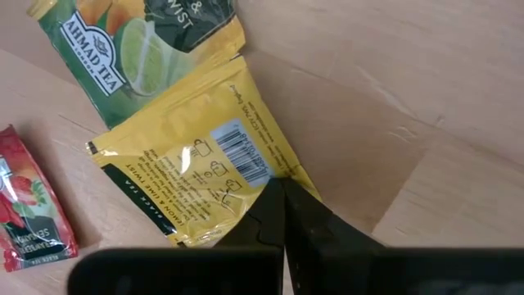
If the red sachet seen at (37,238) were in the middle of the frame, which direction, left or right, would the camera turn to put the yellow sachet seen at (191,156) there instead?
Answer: Right.
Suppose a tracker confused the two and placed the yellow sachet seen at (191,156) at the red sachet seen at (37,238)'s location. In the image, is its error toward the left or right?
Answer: Left.
